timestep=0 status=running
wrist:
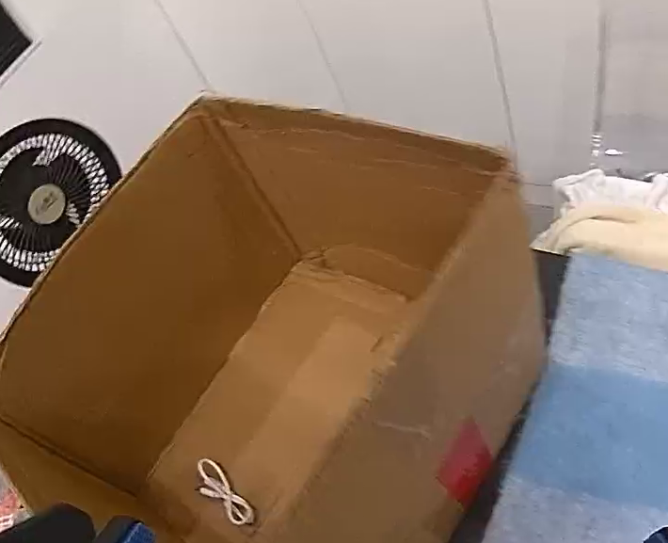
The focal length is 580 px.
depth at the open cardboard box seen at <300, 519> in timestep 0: 21.1 centimetres
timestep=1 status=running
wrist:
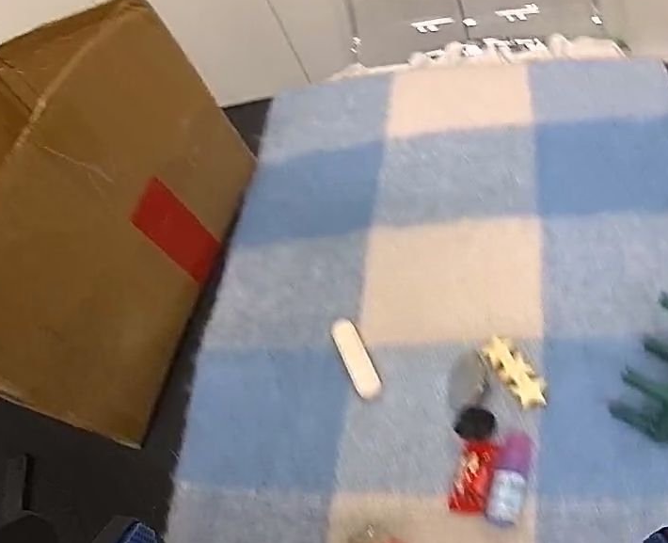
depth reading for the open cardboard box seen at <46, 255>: 34.5 centimetres
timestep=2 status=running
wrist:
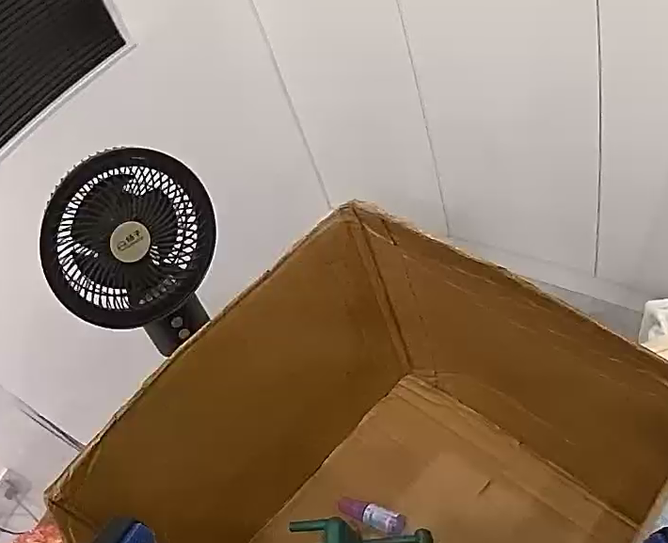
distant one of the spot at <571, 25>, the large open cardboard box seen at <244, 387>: the spot at <571, 25>
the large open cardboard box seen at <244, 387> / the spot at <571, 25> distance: 90.2 centimetres
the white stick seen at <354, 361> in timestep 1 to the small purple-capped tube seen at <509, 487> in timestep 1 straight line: 13.8 centimetres
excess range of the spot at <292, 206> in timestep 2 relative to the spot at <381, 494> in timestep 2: 125.6 centimetres
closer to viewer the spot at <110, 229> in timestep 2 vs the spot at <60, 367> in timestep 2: the spot at <110, 229> in timestep 2
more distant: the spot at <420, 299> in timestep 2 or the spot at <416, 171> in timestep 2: the spot at <416, 171> in timestep 2
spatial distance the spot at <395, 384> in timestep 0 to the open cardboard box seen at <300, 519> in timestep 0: 6.8 centimetres
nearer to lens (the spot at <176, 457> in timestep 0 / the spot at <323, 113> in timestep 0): the spot at <323, 113> in timestep 0
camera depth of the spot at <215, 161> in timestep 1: 49.3 centimetres
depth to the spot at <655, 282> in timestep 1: 34.9 centimetres
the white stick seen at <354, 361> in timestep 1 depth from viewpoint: 39.2 centimetres
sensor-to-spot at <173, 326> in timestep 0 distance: 48.2 centimetres
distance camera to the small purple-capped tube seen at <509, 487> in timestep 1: 30.3 centimetres
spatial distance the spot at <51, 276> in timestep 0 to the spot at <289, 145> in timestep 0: 19.6 centimetres
